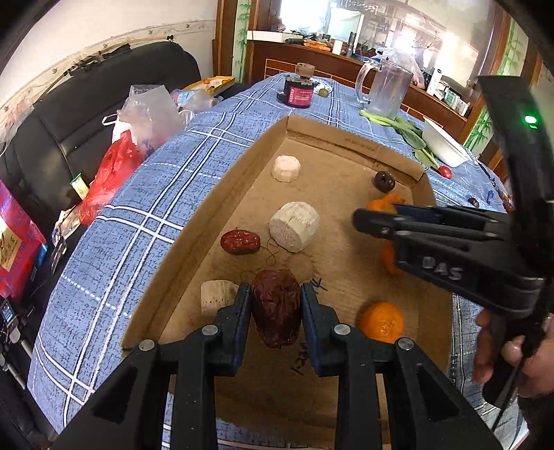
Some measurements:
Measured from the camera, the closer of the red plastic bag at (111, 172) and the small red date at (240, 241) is the small red date.
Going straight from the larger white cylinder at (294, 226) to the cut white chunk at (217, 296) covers 70 millimeters.
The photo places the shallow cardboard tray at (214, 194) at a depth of 155 millimeters.
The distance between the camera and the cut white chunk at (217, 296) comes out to 119 millimeters.
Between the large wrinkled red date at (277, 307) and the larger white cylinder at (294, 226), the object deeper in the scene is the larger white cylinder.
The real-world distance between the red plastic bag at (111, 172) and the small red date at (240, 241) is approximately 516 millimeters.
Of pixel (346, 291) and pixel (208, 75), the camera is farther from pixel (208, 75).
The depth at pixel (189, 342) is 66 millimeters.
